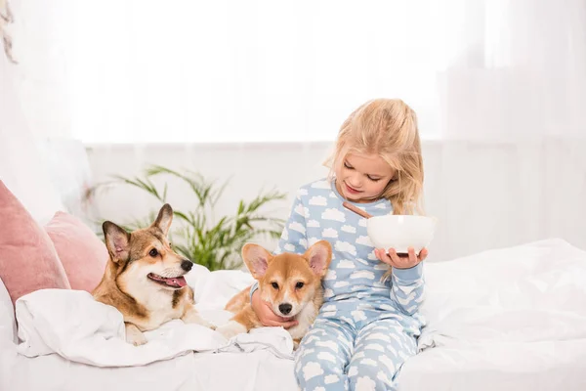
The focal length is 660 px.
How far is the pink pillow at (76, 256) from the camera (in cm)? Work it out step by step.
Opposite edges: (58, 212), (92, 290)
True span ≈ 25.3 cm
Apparent span = sqrt((92 - 58)^2 + (290 - 212)^2) = 85 px
Distance from the camera = focal length * true span / apparent span = 660 * 25.3 / 85 = 196.4 cm
